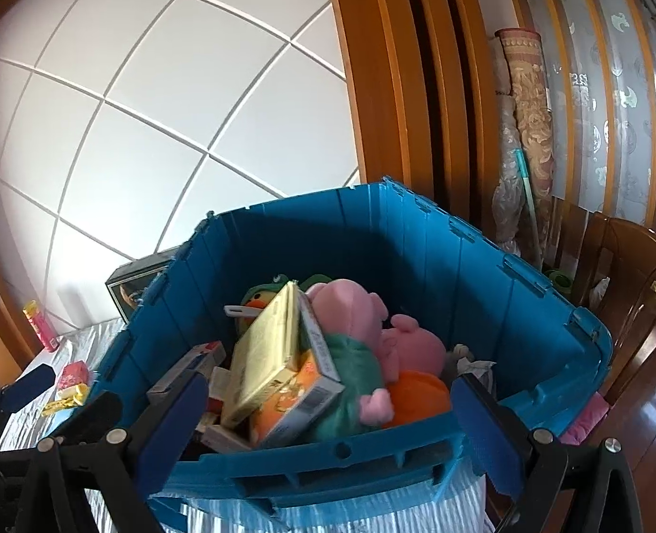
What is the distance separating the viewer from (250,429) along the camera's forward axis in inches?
7.30

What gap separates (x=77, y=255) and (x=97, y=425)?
1018mm

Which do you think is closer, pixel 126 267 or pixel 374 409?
pixel 374 409

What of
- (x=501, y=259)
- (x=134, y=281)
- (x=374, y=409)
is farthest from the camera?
(x=134, y=281)

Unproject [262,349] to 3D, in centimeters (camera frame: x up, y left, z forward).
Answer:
(-6.5, 5.2, 22.0)

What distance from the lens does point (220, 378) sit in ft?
0.880

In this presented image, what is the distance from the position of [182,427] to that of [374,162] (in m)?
0.813

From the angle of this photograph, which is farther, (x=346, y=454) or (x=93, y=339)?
(x=93, y=339)

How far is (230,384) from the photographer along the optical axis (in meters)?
0.237

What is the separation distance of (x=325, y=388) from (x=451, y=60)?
3.022 ft

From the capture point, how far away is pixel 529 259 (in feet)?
3.296

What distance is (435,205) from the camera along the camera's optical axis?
0.401 meters

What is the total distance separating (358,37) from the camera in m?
0.621

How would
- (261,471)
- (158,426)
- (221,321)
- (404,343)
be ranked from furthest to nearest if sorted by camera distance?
1. (221,321)
2. (404,343)
3. (261,471)
4. (158,426)

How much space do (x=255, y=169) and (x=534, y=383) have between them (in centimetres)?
83.9

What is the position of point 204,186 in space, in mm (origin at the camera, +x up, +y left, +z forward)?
(245, 369, 805)

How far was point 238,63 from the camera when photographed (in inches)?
26.55

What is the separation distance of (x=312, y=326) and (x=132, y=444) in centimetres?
16.8

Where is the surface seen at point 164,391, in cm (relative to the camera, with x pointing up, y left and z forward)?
(-11.0, 14.9, 21.7)

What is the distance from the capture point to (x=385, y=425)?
0.664 feet

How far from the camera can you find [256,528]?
26.1 centimetres

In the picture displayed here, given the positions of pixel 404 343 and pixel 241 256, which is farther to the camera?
pixel 241 256

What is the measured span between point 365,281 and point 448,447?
0.569 metres
